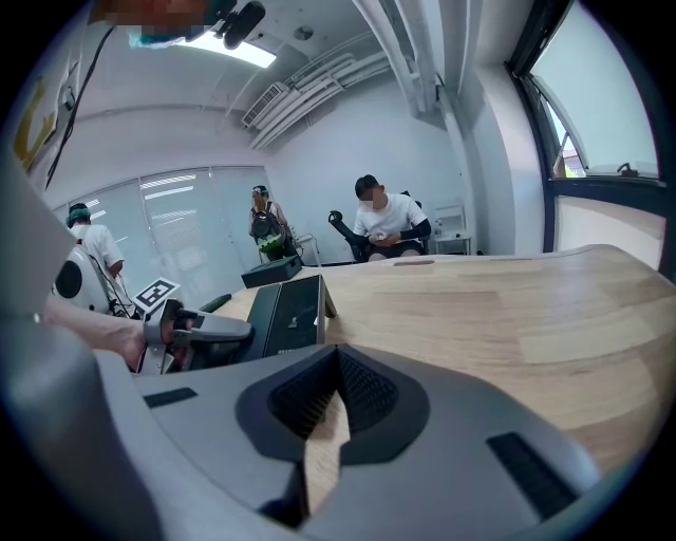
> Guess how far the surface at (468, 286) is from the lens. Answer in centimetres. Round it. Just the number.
25
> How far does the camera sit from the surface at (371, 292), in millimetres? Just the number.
347
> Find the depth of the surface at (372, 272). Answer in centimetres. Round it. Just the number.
45
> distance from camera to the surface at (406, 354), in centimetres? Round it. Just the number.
18
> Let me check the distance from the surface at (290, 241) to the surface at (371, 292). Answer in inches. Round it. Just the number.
68
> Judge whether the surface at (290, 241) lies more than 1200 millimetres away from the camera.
yes
